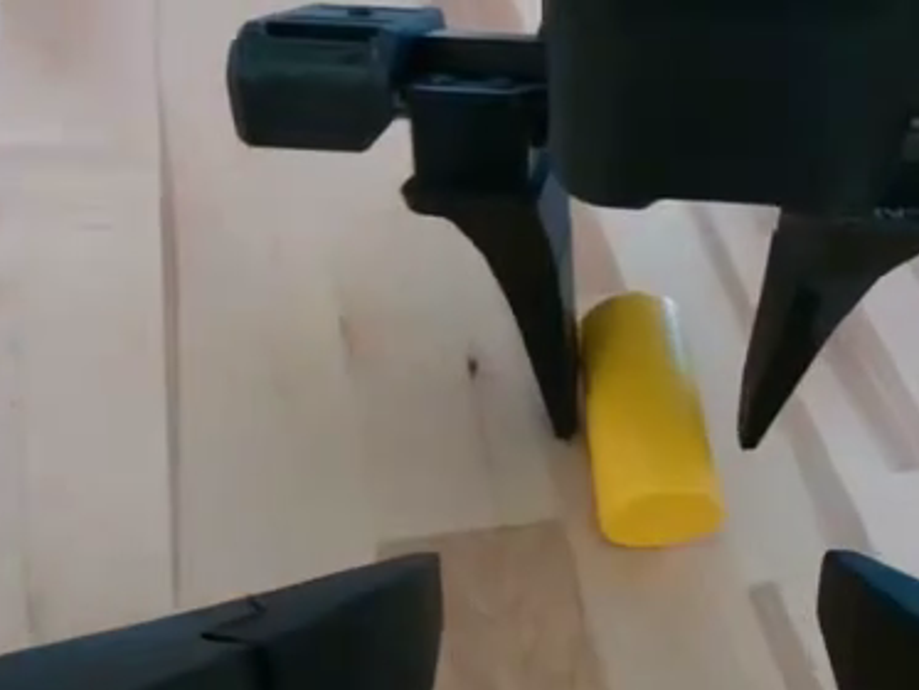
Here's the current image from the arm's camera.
Operator: Estimate the camera's range to the cylinder at <646, 457>.
A: 19.1cm B: 29.5cm
Robot: A
Operator: Quick one: is the cylinder at <646, 457> under 2cm wide?
A: Yes B: No
Robot: B
Operator: What would the cylinder at <646, 457> measure tip to tip?
A: 6.9cm B: 3.1cm C: 4.6cm
Robot: A
